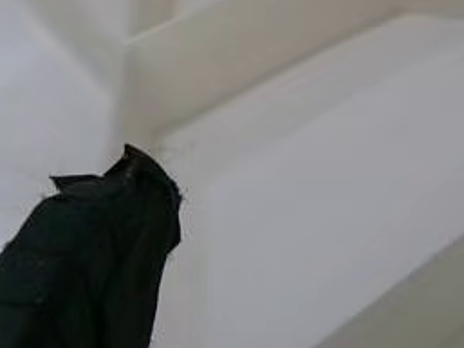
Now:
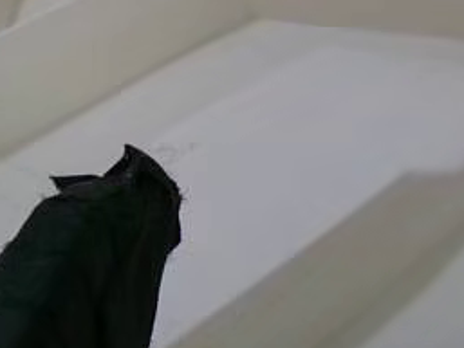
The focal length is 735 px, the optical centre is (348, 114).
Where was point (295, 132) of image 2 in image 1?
[435, 108]
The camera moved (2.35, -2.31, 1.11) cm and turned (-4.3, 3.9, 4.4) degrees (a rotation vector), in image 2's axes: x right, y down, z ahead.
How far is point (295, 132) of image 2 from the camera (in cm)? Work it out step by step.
Match in image 1: (435, 108)
Lens distortion: small
Without the rotation = (435, 108) rotated by (4.3, -3.9, -4.4) degrees = (382, 48)
Disparity in x = 382 - 295 = 87 px
Pixels from centre = 382 - 348 = 34 px
Depth = (focal length × move right - pixels from centre × move ahead) / disparity = (735 × 2.35 - 34 × 1.11) / 87 = (1727.25 - 37.74) / 87 = 1689.51 / 87 = 19.4 cm
